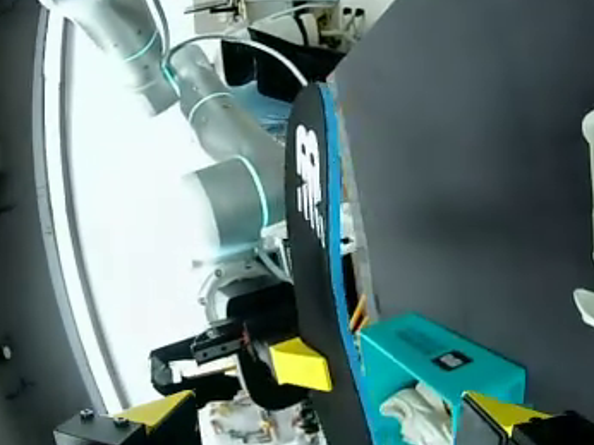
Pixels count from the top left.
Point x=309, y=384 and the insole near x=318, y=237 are 0.1m apart.
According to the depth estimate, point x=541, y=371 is 0.4m from the camera.
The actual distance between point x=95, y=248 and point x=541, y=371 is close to 3.3m.
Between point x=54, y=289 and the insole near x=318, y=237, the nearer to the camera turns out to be the insole near x=318, y=237.
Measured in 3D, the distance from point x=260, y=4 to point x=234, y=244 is 3.0m.
